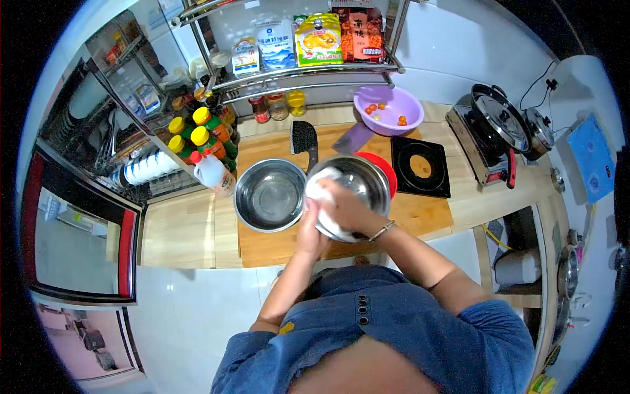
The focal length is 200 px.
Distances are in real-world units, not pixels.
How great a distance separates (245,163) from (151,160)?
1.180ft

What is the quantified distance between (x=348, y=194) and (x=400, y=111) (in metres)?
0.593

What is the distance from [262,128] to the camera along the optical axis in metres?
0.741

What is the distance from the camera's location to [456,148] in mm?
736

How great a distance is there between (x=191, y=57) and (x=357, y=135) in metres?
0.674

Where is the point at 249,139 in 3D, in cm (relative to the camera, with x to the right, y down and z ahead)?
(-28.4, -22.2, 70.3)

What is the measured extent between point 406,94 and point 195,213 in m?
0.942

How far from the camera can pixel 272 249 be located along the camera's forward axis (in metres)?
0.591

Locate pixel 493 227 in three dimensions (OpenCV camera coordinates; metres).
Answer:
(1.450, 0.250, 1.255)

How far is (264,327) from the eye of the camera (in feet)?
0.971

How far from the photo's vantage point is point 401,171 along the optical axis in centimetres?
63.9

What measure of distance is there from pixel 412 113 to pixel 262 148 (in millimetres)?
618

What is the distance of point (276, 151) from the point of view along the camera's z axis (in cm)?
71.3

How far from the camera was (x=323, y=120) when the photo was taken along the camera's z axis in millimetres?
737

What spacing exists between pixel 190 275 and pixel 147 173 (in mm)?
1210

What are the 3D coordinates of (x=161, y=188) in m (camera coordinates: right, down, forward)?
(-0.684, -0.038, 0.644)

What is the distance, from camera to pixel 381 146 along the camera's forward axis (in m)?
0.704

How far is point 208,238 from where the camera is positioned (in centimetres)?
59.2
